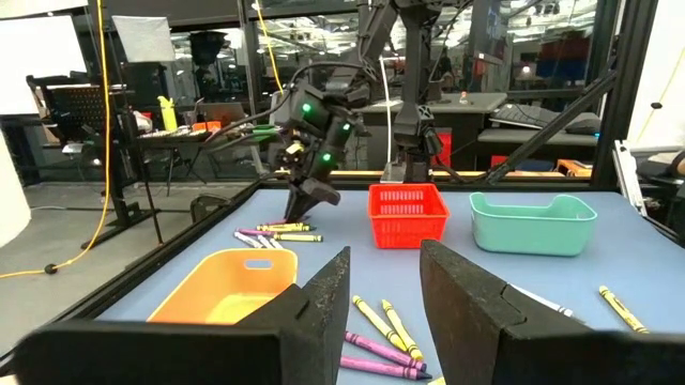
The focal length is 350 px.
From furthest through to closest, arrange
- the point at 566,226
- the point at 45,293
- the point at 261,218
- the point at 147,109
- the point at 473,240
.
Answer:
the point at 147,109, the point at 45,293, the point at 261,218, the point at 473,240, the point at 566,226

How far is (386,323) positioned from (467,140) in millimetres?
818

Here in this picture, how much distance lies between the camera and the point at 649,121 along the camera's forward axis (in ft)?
2.101

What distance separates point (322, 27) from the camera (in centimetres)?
346.0

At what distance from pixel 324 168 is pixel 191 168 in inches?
131.99

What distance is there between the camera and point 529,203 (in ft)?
2.087

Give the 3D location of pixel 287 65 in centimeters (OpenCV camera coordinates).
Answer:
(-59.9, -134.2, 356.0)

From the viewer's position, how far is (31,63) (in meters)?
3.370

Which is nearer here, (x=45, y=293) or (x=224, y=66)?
(x=45, y=293)

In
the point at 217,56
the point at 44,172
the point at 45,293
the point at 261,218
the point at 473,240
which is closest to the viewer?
the point at 473,240

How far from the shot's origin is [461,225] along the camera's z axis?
1.872ft

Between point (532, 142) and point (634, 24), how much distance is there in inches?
9.58

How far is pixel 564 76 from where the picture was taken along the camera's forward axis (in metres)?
3.254

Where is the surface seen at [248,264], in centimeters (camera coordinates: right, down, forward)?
(-11.2, 7.9, 39.9)

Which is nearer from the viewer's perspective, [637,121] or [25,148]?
[637,121]

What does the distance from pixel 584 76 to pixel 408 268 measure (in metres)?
3.684

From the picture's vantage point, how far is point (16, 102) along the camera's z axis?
3469 mm

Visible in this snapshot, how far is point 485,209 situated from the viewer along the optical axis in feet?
1.799

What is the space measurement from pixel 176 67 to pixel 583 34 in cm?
392.1

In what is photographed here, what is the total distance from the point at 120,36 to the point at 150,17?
0.324m

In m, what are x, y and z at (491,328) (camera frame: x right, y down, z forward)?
(0.026, 0.024, 0.062)

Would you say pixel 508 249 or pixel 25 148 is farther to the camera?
pixel 25 148

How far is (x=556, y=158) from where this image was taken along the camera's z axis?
3.070 ft
